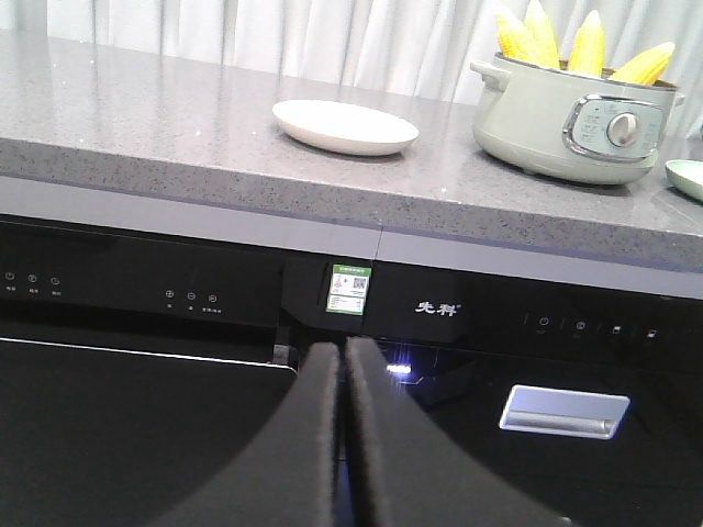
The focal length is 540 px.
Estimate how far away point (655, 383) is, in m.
0.717
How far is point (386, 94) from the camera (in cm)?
112.2
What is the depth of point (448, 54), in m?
1.131
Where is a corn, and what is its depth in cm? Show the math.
Location: (645, 68)
Edges: (637, 55), (655, 79)
Size in pixels = sqrt((655 - 637)^2 + (79 - 55)^2) = 30 px
Physical size ≈ 4.2 cm
Distance = focal length * physical size / size in pixels = 540 * 4.2 / 30 = 75.6 cm
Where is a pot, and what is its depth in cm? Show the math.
Location: (557, 123)
Edges: (560, 177), (578, 73)
Size in pixels = sqrt((578 - 560)^2 + (177 - 73)^2) = 106 px
Physical size ≈ 12.4 cm
Distance = focal length * physical size / size in pixels = 540 * 12.4 / 106 = 63.2 cm
